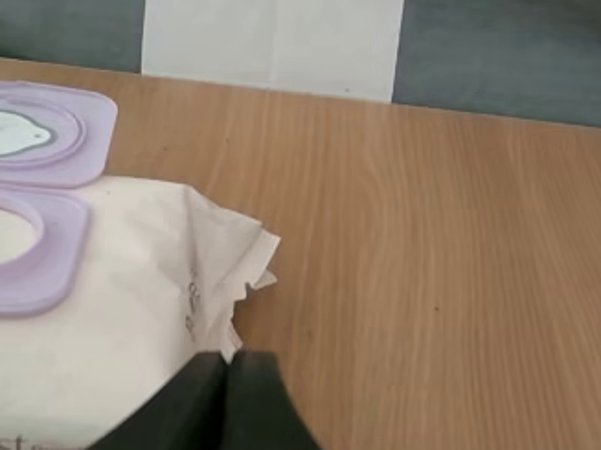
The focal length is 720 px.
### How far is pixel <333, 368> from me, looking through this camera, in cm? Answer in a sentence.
From the viewpoint of this photo, pixel <333, 368> is 27.5 centimeters away.

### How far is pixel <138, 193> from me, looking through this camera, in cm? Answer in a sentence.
From the viewpoint of this photo, pixel <138, 193> is 24.7 centimeters away.

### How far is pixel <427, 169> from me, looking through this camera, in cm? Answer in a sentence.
From the viewpoint of this photo, pixel <427, 169> is 38.5 centimeters away.

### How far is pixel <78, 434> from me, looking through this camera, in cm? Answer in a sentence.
From the viewpoint of this photo, pixel <78, 434> is 17.3 centimeters away.

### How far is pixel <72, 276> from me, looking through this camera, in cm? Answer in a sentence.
From the viewpoint of this photo, pixel <72, 276> is 20.5 centimeters away.

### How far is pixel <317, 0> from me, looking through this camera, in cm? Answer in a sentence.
From the viewpoint of this photo, pixel <317, 0> is 42.3 centimeters away.

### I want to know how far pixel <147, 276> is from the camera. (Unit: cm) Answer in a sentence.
The depth of pixel <147, 276> is 21.1 centimeters.

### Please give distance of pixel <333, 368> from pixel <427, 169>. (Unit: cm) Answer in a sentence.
The distance separating pixel <333, 368> and pixel <427, 169> is roughly 15.0 centimeters.

